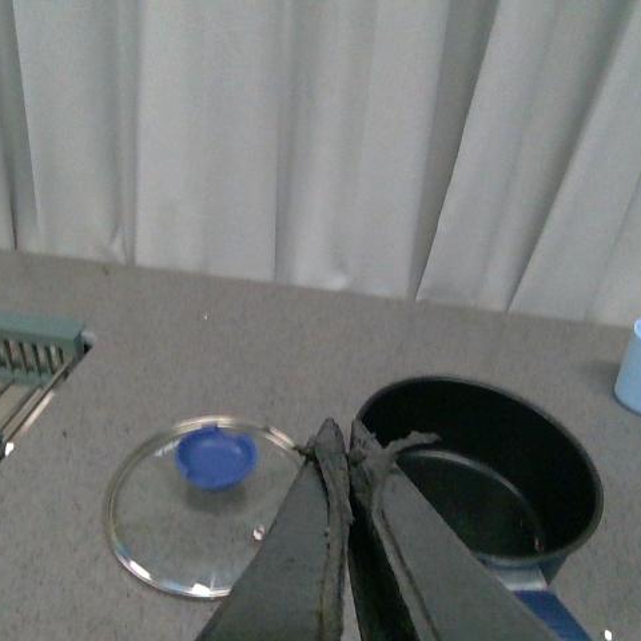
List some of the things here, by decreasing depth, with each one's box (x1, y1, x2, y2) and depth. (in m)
1. black pot: [358, 377, 604, 625]; 0.440 m
2. glass pot lid: [104, 417, 302, 598]; 0.395 m

